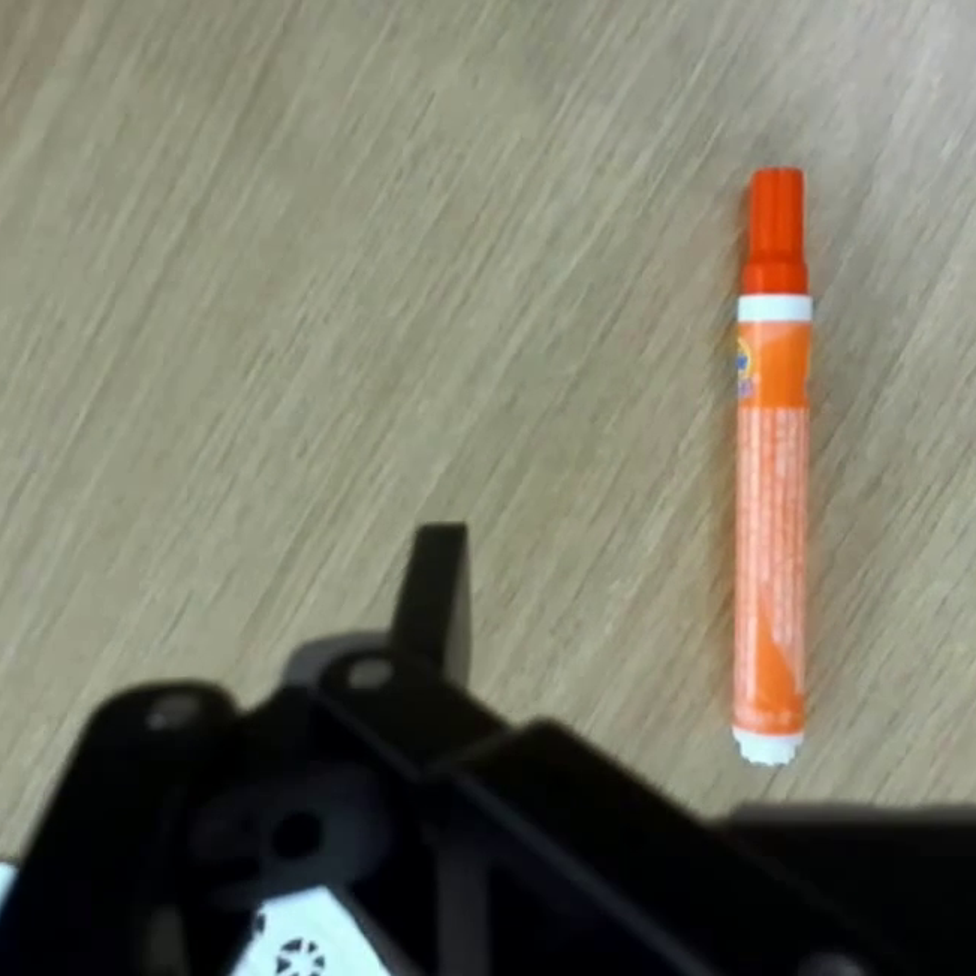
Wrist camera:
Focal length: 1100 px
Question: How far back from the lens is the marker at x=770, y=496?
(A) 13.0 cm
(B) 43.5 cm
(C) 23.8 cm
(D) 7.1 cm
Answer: C

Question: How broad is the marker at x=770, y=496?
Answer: 1.6 cm

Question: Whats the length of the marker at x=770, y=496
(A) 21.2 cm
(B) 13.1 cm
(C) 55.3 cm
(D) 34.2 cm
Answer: B

